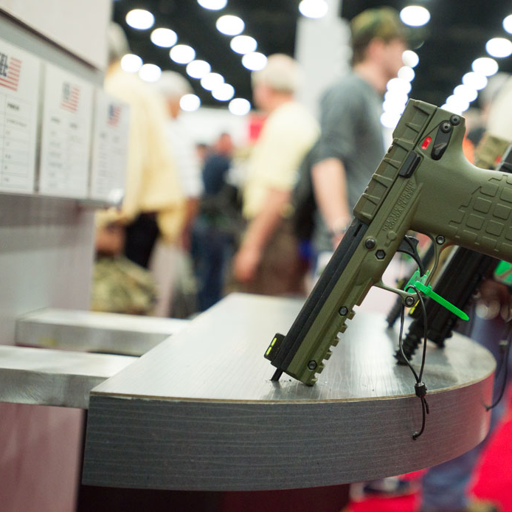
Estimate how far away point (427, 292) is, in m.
0.859
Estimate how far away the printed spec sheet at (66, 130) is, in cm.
131.4
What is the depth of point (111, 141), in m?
1.551
